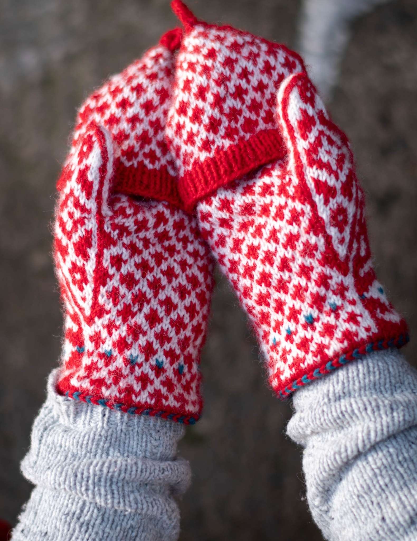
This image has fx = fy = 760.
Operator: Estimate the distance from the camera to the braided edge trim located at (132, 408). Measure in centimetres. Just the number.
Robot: 51.1
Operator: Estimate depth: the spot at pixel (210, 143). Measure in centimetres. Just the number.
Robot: 53.8
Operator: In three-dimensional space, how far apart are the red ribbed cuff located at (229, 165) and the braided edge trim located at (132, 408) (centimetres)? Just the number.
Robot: 18.1
